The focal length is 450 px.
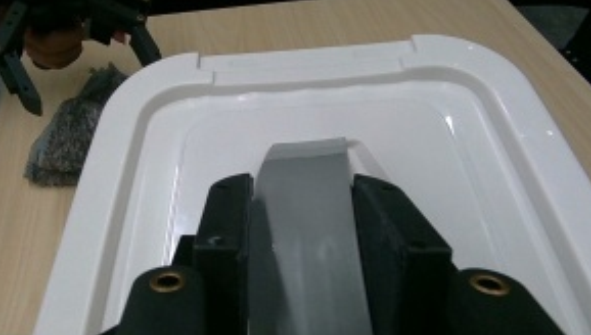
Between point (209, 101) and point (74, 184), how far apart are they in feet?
0.787

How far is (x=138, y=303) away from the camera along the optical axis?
62mm

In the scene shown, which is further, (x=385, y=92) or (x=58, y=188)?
(x=58, y=188)

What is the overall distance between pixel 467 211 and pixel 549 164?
3.1 centimetres

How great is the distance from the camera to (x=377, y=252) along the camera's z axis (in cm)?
8.3

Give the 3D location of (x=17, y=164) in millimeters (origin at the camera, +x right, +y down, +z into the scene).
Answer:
(-249, -3, 377)

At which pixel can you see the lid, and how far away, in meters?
(133, 166), 0.158 meters

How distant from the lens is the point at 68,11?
0.329 metres

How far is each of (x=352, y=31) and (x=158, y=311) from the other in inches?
20.05

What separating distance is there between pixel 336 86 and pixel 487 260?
90mm

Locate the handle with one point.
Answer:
(315, 270)

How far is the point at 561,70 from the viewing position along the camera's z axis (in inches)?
19.58

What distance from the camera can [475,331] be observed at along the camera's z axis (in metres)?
0.063

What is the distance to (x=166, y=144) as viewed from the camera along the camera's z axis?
165 millimetres

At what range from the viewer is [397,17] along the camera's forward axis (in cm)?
55.2

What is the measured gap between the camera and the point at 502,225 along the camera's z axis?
5.14 inches

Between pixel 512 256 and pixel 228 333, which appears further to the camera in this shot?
pixel 512 256

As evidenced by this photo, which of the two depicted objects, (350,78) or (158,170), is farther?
(350,78)

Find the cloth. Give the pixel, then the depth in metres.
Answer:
(64, 131), 0.356 metres

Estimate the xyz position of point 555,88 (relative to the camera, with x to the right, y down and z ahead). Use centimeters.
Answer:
(26.3, -8.0, 47.6)
